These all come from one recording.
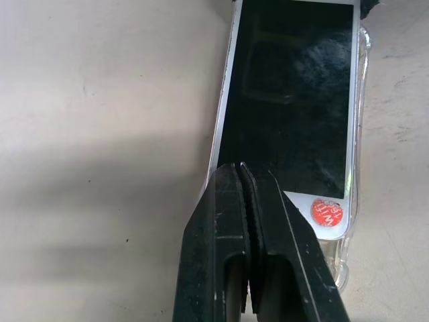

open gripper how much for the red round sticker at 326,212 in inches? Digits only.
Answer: 0.4
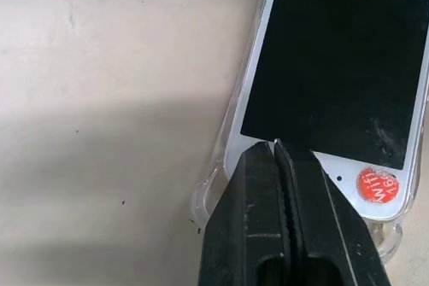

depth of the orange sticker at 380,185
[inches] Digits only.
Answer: 3.7
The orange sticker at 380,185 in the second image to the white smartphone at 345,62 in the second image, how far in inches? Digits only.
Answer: 1.5
